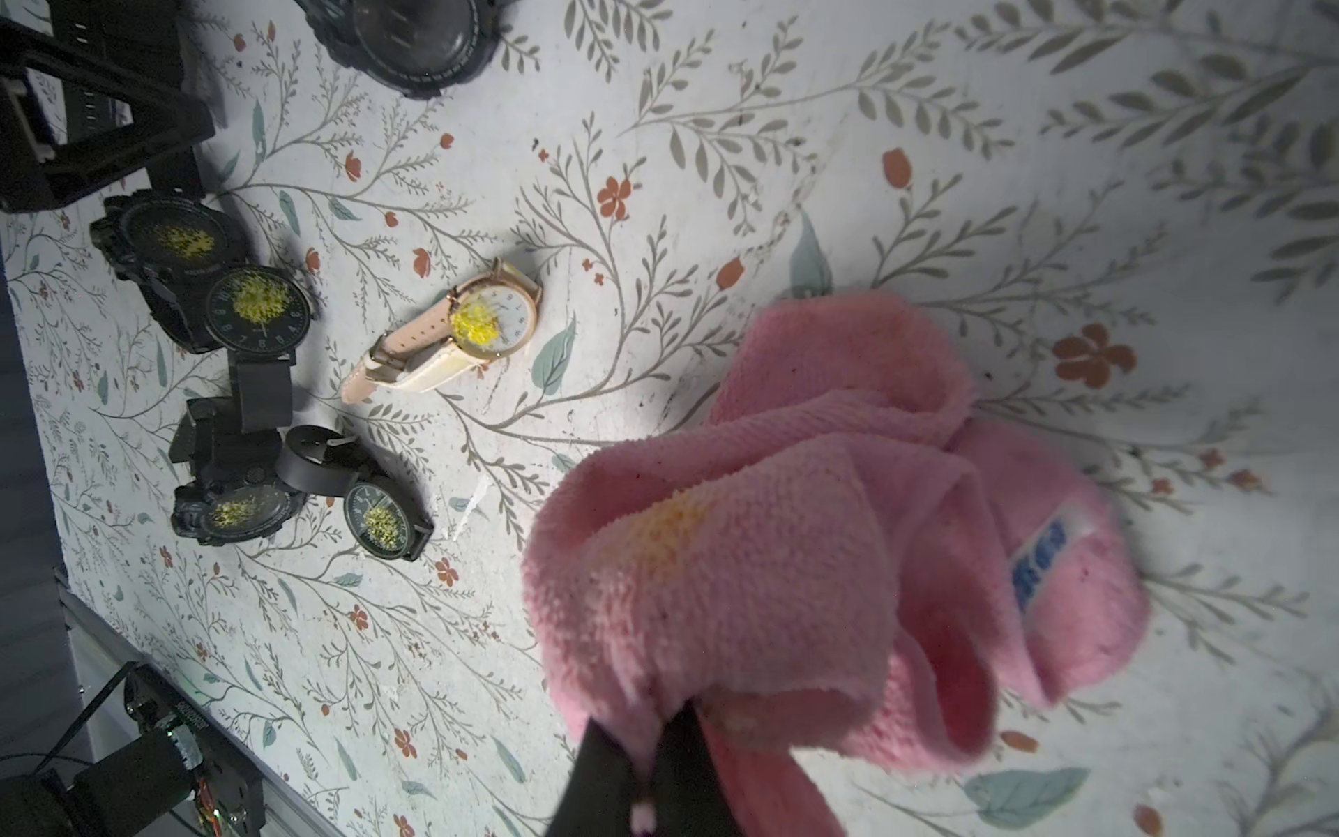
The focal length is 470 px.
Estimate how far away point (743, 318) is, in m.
0.15
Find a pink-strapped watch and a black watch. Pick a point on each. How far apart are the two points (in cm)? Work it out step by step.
Pink-strapped watch: pixel (476, 326), depth ≈ 16.9 cm
Black watch: pixel (328, 466), depth ≈ 22.3 cm
Difference in the image plane ≈ 10.5 cm
Depth difference = 22.3 − 16.9 = 5.4 cm
Total distance = √(difference in the image plane² + depth difference²) = √(10.5² + 5.4²) = 11.8 cm
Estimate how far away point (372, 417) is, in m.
0.24
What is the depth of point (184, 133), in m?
0.23
